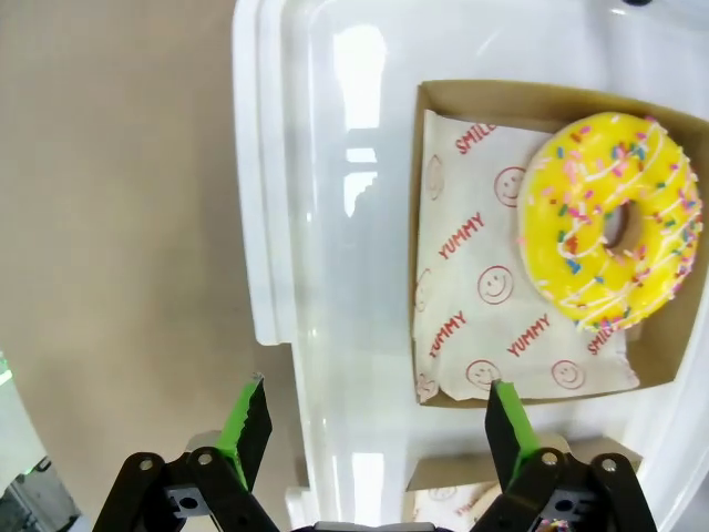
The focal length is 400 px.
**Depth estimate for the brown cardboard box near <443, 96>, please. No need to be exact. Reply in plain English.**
5 inches.

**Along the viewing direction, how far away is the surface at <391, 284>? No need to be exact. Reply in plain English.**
Close to 7 inches.

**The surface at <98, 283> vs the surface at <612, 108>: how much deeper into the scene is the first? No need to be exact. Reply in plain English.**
About 3 inches further away.

